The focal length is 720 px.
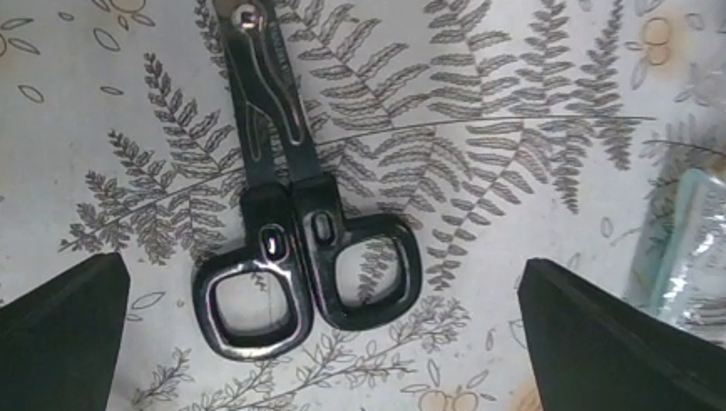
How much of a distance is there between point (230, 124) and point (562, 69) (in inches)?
3.56

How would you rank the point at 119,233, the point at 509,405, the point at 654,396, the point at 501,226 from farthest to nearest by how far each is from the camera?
the point at 509,405 → the point at 501,226 → the point at 119,233 → the point at 654,396

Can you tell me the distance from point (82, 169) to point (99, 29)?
3.5 centimetres

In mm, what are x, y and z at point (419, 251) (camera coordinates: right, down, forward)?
(15, 12, 198)

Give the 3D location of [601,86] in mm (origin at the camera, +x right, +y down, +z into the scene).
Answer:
(66, -33, 200)

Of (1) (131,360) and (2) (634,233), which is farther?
(2) (634,233)

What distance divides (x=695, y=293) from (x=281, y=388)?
122 millimetres

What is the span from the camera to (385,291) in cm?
20.5

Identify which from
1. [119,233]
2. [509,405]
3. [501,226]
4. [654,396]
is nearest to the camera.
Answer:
[654,396]

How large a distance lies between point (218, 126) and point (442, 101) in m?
0.059

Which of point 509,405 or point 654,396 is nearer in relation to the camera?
point 654,396

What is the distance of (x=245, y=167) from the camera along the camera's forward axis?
0.598 ft

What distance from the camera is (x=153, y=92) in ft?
0.566

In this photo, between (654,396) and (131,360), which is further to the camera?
(131,360)

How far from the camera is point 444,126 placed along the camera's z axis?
7.59 inches

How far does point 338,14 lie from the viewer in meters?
0.177

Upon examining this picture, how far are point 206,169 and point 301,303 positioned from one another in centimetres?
4.5

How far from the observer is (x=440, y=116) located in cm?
19.2

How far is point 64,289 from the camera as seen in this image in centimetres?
11.9

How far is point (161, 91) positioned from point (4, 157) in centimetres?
4.1

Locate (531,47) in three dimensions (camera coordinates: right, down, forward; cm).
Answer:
(4.4, -4.2, 19.1)

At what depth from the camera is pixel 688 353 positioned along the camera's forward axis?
0.096 meters

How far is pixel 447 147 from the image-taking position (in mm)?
195
